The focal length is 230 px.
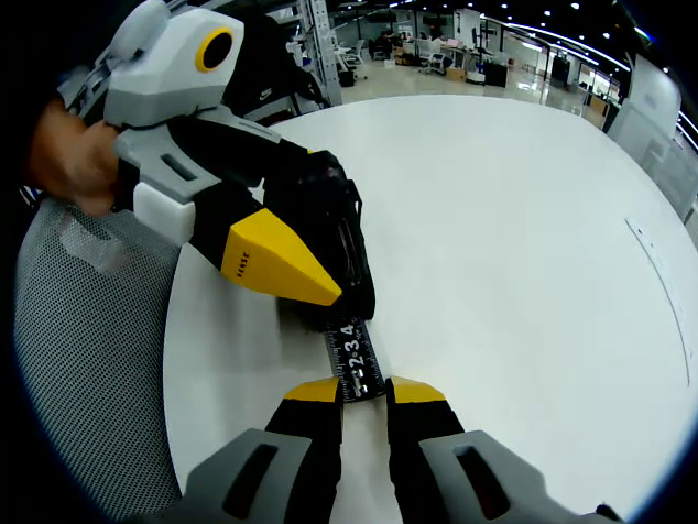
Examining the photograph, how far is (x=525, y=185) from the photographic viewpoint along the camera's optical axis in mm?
198

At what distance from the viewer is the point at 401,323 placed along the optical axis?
0.141 metres

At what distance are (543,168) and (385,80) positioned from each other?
12.575 feet

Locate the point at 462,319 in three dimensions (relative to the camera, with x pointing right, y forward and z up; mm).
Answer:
(73, 134, -37)

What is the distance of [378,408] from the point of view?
4.45 inches

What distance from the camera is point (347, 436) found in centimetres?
10.6

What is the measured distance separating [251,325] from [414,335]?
0.374 feet

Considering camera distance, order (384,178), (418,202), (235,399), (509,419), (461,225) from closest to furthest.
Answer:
(509,419)
(235,399)
(461,225)
(418,202)
(384,178)

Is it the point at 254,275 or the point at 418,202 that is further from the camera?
the point at 418,202

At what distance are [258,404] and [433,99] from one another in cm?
55.2

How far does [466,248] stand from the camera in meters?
0.165

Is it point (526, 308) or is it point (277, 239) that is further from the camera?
point (526, 308)

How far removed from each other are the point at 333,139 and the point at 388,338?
0.279 meters

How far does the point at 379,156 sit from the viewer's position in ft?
0.831

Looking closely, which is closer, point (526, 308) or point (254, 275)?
point (254, 275)

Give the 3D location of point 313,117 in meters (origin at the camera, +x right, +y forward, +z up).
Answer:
(-0.070, 0.376, 0.273)

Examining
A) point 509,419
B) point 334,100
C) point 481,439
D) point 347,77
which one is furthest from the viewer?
point 347,77

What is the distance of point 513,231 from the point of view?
0.545 ft

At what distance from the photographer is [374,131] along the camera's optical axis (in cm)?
29.8

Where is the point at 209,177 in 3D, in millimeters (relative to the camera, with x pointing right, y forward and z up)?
(-65, 90, 40)

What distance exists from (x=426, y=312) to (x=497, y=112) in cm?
46.4

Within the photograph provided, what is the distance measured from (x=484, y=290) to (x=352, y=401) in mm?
113

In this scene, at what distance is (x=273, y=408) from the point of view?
12.0cm
